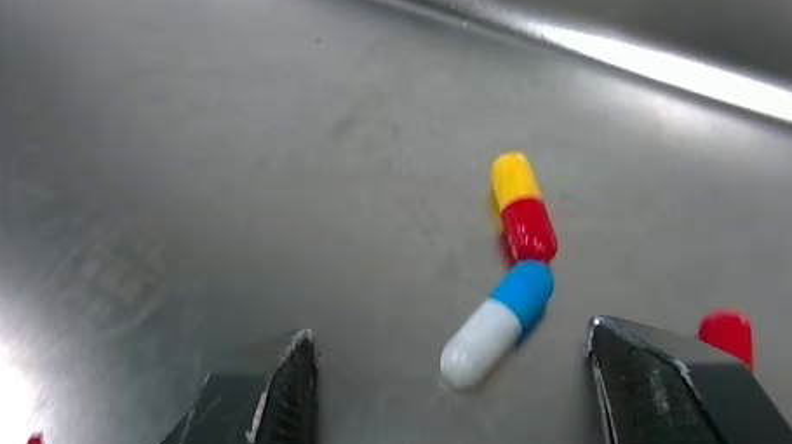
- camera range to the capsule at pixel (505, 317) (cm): 10
